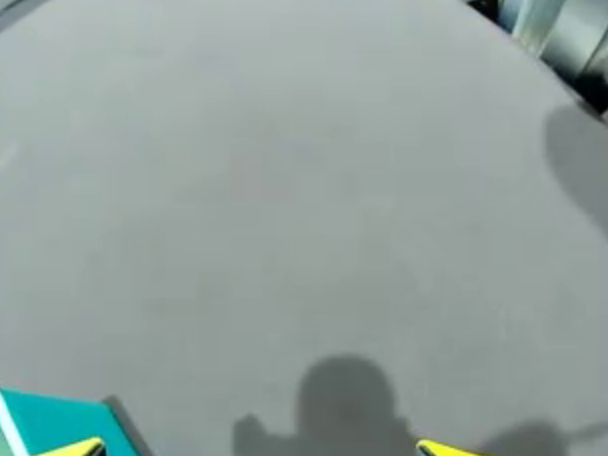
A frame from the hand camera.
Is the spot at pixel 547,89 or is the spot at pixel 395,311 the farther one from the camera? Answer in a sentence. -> The spot at pixel 547,89 is further away.
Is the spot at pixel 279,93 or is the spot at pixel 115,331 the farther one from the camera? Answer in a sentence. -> The spot at pixel 279,93 is further away.
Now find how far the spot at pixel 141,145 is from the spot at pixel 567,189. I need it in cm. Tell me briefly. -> Best guess: 43.5 cm.
